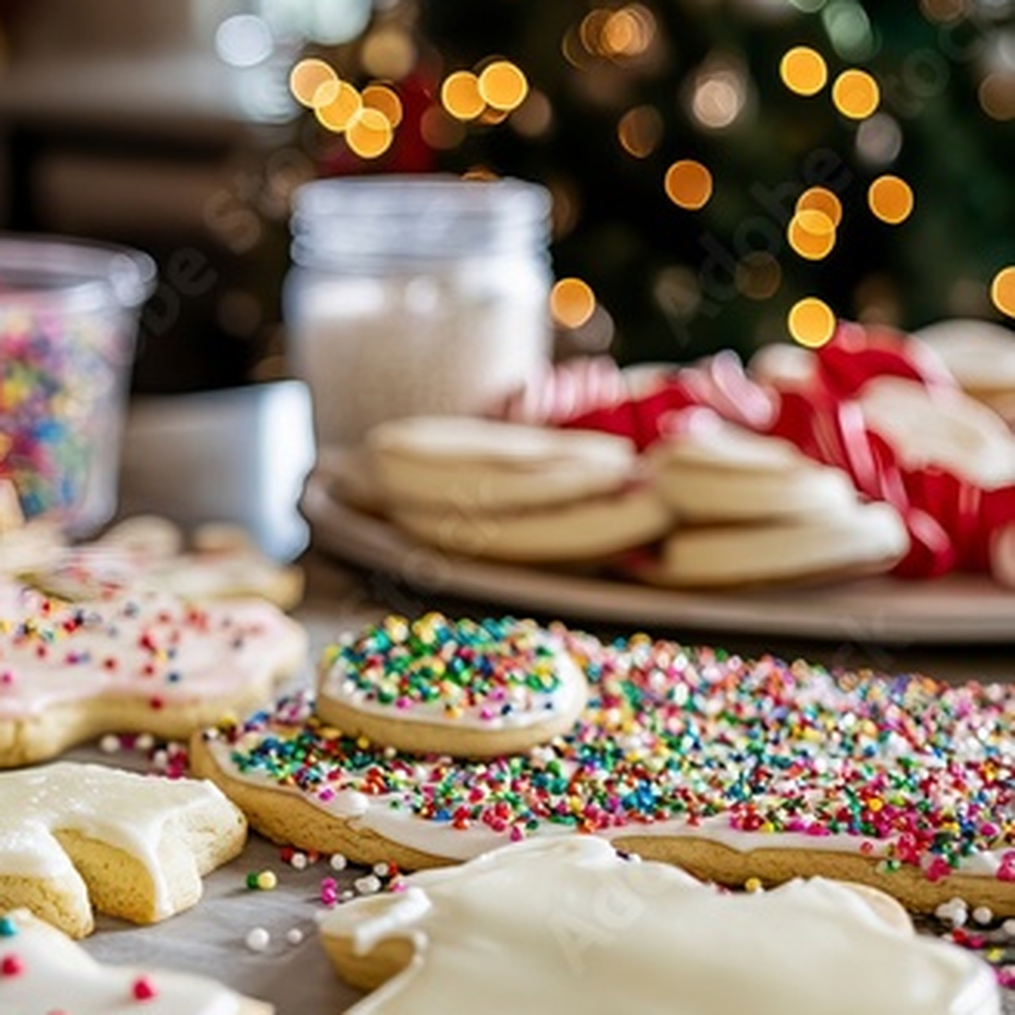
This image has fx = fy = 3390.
How wide does the glass jar with sugar at (416, 295) measure? No need to be exact. Answer: 8 centimeters
Along the viewing direction, how far away is the glass jar with sugar at (416, 295)? No need to be exact. Answer: 88 centimeters
